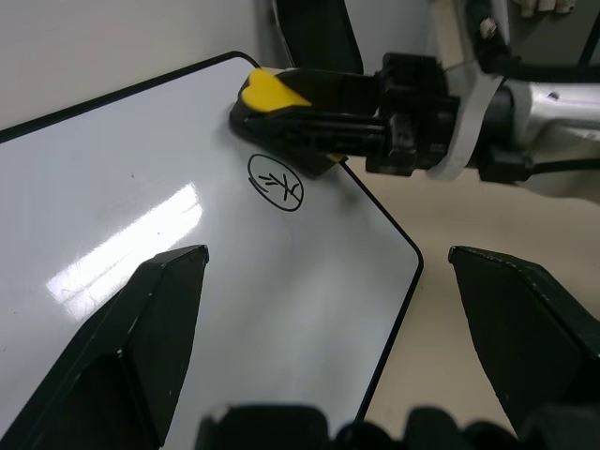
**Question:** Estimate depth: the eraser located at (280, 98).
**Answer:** Close to 8.3 inches.

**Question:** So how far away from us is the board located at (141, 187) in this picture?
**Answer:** I'd estimate 8.0 inches.

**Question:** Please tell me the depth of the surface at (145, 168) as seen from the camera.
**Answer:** Somewhere near 8.3 inches.

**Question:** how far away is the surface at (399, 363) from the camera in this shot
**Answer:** It's 8.9 inches away.

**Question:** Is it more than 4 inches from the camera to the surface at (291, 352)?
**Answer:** yes

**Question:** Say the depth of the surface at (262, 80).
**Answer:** I'd estimate 8.3 inches.

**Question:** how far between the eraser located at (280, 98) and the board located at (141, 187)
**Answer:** approx 3.6 inches

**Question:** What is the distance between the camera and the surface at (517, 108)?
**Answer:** Depth: 7.5 inches.

